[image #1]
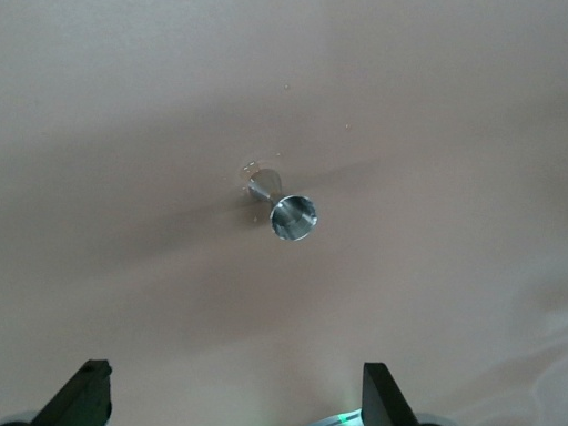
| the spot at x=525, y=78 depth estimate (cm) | 58 |
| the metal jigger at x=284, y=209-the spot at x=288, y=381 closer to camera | metal jigger at x=284, y=209 |
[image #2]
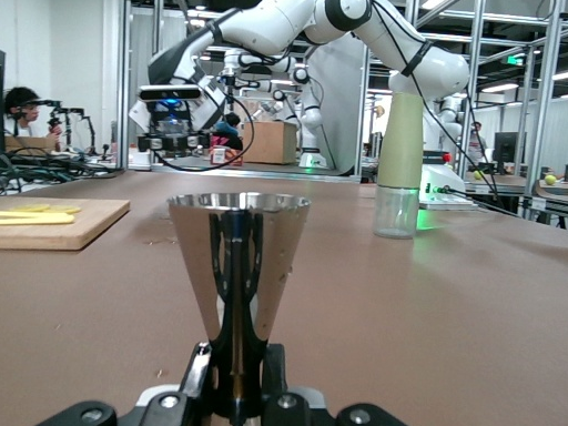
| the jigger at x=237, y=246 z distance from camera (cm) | 12 |
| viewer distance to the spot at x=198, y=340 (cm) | 30 |
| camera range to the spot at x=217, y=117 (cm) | 76 |
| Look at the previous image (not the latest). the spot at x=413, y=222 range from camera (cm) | 61 |
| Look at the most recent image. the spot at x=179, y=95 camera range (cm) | 71 |
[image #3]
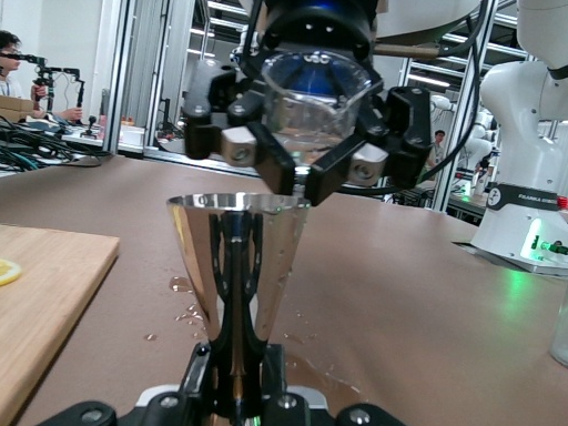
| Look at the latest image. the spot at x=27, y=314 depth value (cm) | 27 |
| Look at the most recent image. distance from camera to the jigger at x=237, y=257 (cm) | 12 |
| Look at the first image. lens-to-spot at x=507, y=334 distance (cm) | 75 |
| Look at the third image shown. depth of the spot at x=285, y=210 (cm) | 12 |
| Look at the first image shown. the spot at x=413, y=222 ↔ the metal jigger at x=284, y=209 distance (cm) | 24 |
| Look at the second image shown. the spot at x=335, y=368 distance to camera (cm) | 27 |
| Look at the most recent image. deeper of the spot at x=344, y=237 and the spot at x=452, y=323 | spot at x=344, y=237 |
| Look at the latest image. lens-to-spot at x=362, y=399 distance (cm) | 29 |
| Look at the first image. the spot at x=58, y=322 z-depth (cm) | 51 |
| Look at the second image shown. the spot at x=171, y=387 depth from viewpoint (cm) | 20 |
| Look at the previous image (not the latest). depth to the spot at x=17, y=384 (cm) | 23 |
